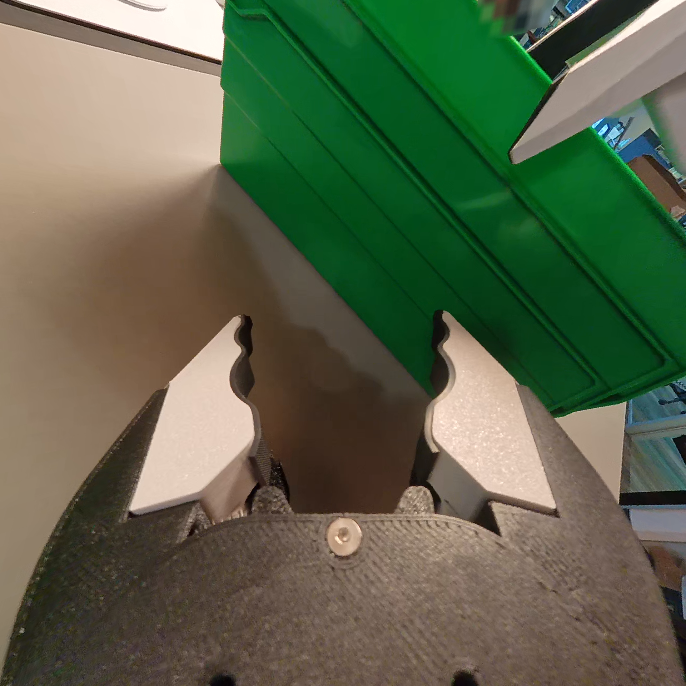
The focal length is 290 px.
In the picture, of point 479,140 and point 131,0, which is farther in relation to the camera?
point 131,0

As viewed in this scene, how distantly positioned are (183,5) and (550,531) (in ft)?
1.617

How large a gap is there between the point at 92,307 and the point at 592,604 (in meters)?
0.193

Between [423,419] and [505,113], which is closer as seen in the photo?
[505,113]

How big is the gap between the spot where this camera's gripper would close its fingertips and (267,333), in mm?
55

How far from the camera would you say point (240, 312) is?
0.576 feet

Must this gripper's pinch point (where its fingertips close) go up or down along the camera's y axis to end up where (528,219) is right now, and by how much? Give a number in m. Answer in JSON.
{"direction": "up", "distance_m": 0.036}

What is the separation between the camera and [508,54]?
0.101 metres

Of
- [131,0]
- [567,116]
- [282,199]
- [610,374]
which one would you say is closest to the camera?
[567,116]

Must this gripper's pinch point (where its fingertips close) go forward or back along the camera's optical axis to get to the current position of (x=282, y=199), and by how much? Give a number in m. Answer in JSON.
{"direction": "forward", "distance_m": 0.049}

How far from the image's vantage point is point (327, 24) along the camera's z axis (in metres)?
0.129

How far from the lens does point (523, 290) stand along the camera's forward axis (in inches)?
5.48

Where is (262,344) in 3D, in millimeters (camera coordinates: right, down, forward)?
(-48, 1, 174)

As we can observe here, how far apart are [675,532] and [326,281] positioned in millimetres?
2719

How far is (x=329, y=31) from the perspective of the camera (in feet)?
0.426

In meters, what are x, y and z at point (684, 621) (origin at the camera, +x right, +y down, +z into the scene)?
(0.738, 0.602, 0.623)

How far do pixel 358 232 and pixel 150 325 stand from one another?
0.416 ft

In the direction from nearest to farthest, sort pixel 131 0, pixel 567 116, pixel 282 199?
pixel 567 116 → pixel 282 199 → pixel 131 0

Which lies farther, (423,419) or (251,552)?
(423,419)

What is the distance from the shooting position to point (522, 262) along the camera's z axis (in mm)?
132

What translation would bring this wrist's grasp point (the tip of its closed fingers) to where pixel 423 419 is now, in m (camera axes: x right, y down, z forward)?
(0.059, 0.072, 0.059)

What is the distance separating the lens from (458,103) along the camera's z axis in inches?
4.56

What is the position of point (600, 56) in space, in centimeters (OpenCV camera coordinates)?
(8.0, -8.9, 8.9)

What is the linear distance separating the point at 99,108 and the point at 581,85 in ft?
0.875

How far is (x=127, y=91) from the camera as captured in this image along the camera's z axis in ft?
0.685

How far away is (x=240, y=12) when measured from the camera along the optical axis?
14.3 centimetres

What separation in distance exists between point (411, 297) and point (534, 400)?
0.107m
